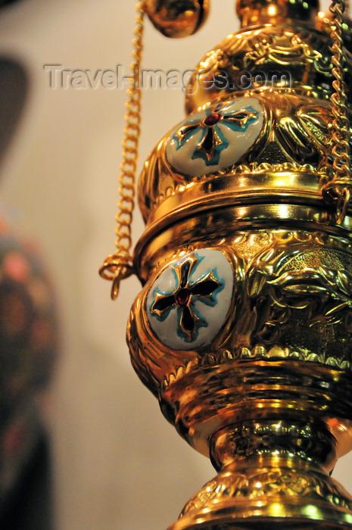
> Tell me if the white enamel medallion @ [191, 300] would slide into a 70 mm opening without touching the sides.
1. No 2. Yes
2. Yes
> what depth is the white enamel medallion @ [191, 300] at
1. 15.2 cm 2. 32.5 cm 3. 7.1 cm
2. 32.5 cm
